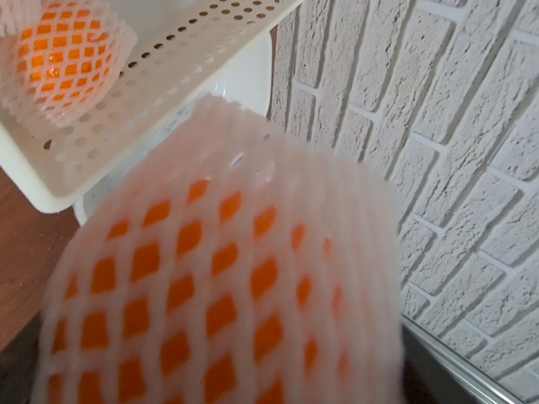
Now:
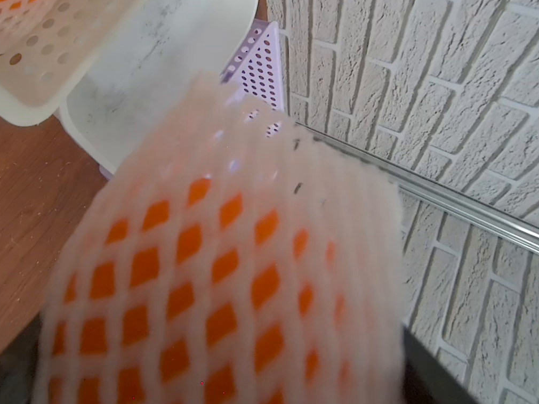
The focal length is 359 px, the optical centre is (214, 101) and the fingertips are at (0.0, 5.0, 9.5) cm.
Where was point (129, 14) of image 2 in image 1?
[158, 123]
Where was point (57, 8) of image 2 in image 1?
[96, 106]
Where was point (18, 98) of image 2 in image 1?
[48, 186]
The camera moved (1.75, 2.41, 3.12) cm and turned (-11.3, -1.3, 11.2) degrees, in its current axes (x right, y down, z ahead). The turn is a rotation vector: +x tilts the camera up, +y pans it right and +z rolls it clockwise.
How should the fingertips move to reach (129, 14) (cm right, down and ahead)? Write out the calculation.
In image 1: (158, 123)
Lens distortion: small, but non-square pixels can throw off triangulation
Depth ≈ 22.9 cm
Right of the camera ≈ -5.4 cm
Down from the camera ≈ -5.2 cm
From the fingertips = (right, down, depth) − fingertips = (-5.4, -5.2, 22.9) − (0.0, 5.0, 9.5) = (-5.4, -10.2, 13.4) cm
Between the fingers? no
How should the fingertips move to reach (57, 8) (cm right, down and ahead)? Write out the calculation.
In image 1: (96, 106)
Lens distortion: small, but non-square pixels can throw off triangulation
Depth ≈ 23.6 cm
Right of the camera ≈ -10.3 cm
Down from the camera ≈ -5.8 cm
From the fingertips = (right, down, depth) − fingertips = (-10.3, -5.8, 23.6) − (0.0, 5.0, 9.5) = (-10.3, -10.8, 14.1) cm
Between the fingers? no
